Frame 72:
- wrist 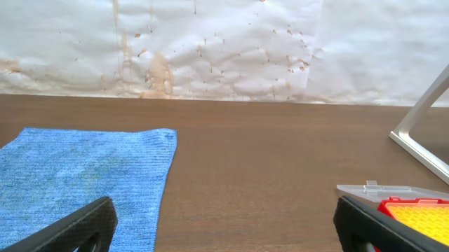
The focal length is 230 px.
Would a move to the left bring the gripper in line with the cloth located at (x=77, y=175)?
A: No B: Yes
B

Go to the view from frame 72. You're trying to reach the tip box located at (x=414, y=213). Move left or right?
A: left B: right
B

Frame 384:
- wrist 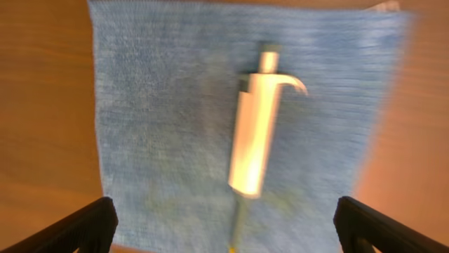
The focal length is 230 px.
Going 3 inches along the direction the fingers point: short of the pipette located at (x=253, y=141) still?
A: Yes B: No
A

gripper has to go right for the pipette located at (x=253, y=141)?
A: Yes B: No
A

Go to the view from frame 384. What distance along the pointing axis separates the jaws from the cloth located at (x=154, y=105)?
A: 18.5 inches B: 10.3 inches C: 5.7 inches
C

